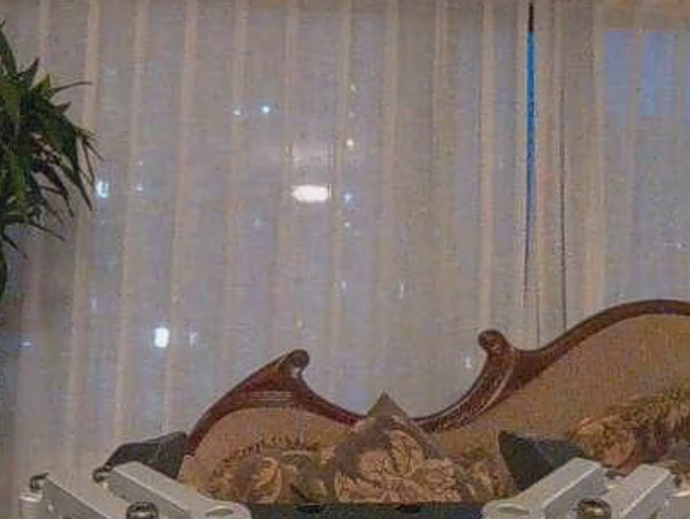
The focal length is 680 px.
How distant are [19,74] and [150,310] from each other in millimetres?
1020

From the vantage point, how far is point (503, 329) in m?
2.601

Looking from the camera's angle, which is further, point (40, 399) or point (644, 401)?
point (40, 399)

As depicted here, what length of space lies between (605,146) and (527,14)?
0.598 m

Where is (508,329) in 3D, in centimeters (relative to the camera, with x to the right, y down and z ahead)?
(62.1, 26.6, 260.3)

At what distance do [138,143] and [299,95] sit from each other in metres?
0.637

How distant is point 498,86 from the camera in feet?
8.763

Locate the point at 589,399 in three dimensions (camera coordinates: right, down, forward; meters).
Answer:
(0.672, 0.387, 1.882)

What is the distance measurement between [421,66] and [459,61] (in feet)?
0.488

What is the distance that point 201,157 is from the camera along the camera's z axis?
255.6cm

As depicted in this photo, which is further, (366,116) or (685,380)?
(366,116)

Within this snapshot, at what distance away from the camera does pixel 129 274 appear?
250.3 centimetres

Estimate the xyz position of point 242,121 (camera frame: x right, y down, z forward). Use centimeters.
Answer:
(-39.0, -52.3, 257.6)

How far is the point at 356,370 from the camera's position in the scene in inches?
100.48

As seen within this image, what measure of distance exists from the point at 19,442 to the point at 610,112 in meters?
2.576

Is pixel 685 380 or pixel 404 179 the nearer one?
pixel 685 380

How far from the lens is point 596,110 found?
107.33 inches

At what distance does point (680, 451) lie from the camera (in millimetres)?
1682

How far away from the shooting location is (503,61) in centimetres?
268.3

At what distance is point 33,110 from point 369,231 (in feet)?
4.138

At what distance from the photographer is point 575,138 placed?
270.9cm
